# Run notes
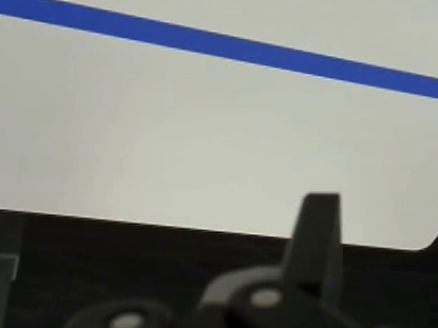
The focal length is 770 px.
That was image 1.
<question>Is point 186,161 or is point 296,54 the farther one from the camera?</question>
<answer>point 186,161</answer>
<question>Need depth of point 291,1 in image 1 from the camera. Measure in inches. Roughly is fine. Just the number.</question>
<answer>22</answer>
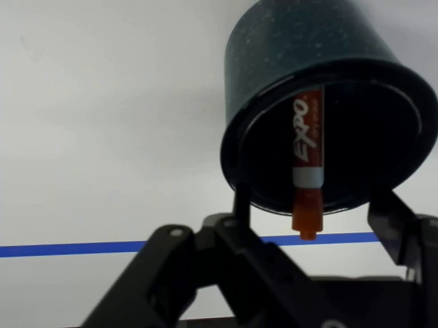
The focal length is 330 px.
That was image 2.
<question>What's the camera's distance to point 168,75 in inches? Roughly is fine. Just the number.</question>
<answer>9</answer>
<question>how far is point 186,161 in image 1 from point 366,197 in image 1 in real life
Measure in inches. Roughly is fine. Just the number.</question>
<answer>7</answer>
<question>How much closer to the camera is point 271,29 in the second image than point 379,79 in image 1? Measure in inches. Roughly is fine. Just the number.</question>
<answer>18</answer>
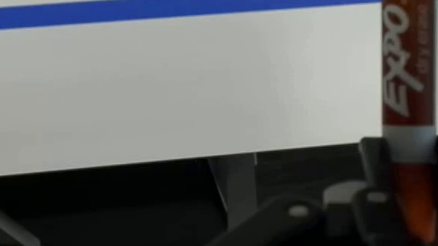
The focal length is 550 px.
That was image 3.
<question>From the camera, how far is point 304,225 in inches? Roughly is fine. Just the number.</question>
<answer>4</answer>
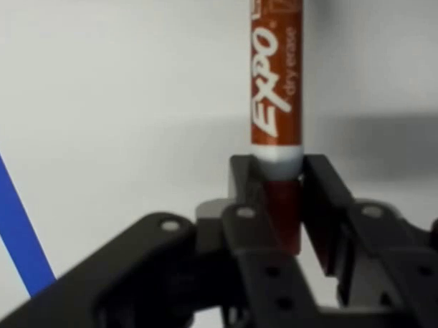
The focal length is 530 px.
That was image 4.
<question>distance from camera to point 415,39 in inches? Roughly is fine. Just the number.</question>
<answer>7</answer>
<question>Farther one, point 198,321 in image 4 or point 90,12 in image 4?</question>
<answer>point 198,321 in image 4</answer>
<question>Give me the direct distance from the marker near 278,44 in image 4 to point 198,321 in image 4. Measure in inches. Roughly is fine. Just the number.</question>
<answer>8</answer>
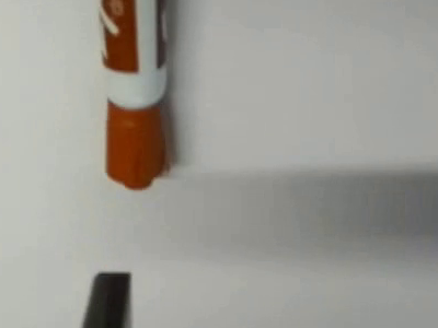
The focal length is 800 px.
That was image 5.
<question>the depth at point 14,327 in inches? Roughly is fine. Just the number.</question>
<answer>11</answer>
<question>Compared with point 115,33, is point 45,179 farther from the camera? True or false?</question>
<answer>True.</answer>
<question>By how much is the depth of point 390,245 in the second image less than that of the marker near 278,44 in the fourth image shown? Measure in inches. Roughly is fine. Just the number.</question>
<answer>1</answer>
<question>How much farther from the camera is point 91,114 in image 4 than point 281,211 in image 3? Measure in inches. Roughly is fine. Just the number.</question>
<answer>4</answer>
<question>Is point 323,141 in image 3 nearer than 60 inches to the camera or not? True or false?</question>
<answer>True.</answer>
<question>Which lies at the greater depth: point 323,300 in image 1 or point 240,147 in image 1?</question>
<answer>point 240,147 in image 1</answer>
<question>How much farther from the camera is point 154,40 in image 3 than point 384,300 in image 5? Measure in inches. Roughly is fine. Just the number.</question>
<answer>7</answer>
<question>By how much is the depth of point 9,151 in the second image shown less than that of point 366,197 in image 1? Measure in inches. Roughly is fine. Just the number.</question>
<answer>19</answer>
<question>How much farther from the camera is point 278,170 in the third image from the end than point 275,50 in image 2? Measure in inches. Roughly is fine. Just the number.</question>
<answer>78</answer>
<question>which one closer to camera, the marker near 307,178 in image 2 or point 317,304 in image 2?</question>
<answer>point 317,304 in image 2</answer>
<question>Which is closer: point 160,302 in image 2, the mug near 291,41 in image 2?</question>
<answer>point 160,302 in image 2</answer>
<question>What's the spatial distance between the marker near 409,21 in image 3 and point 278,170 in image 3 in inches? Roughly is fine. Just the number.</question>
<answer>79</answer>
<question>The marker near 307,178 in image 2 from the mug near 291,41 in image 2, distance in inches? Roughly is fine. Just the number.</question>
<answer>3</answer>
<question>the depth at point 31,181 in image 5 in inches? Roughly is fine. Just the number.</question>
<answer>10</answer>
